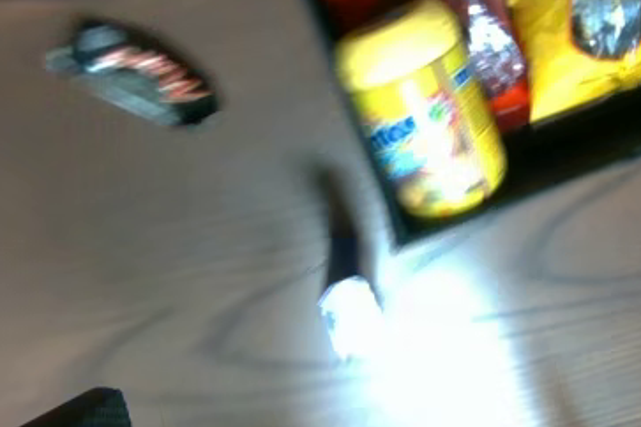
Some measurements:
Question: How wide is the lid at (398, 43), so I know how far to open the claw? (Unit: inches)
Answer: approx. 0.9 inches

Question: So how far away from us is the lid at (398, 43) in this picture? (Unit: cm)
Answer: approx. 23.8 centimeters

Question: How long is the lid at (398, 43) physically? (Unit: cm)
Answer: approx. 5.6 centimeters

